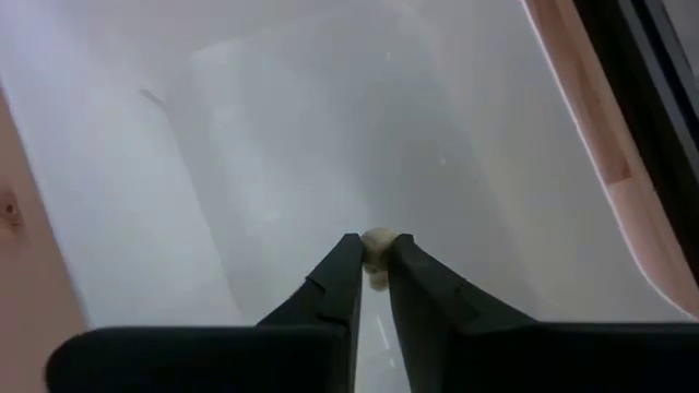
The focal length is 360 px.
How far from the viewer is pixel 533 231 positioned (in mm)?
160

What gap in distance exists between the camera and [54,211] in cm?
14.5

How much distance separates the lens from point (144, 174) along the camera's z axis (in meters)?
0.149

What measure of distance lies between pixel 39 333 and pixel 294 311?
0.464 ft

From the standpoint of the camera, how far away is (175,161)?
5.94 inches

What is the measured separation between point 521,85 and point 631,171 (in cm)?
6.6

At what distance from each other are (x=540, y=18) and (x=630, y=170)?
85mm

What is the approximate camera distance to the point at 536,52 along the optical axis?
0.167 m

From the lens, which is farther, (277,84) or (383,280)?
(277,84)

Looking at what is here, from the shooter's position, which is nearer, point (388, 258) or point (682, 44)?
point (388, 258)

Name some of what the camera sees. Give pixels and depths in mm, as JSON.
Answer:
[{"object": "white bin", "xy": [274, 121], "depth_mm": 153}]

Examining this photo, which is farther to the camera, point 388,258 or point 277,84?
point 277,84

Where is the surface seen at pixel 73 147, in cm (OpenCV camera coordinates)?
(-11.5, -2.0, 14.8)

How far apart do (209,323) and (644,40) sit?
0.747 feet

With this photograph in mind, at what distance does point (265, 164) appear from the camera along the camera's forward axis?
15.1 centimetres

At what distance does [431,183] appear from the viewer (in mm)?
156

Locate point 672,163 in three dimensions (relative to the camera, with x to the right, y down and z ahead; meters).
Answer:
(0.146, -0.014, 0.158)

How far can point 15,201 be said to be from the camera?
0.144m
